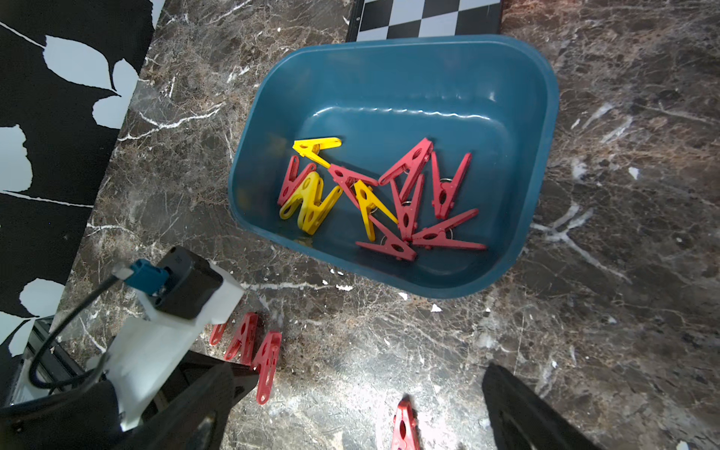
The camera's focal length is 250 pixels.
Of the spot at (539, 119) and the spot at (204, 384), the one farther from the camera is the spot at (539, 119).
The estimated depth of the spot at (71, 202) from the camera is 49.7 cm.
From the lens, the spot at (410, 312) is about 21.8 cm away.
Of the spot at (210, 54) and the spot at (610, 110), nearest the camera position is the spot at (610, 110).
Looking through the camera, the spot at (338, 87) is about 25.7 cm away.
